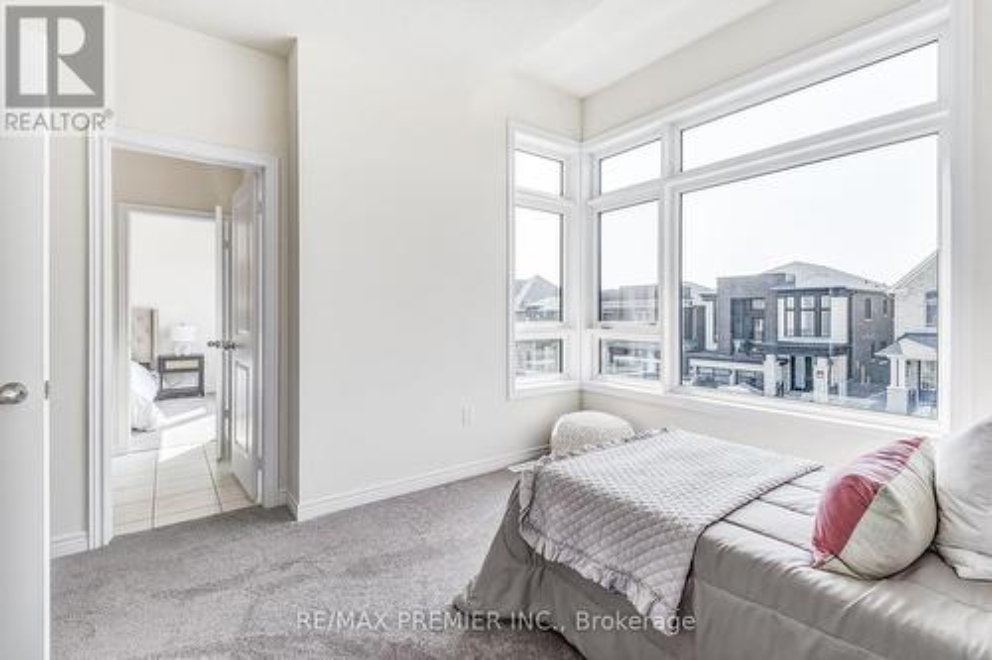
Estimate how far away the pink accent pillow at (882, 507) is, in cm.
116.9
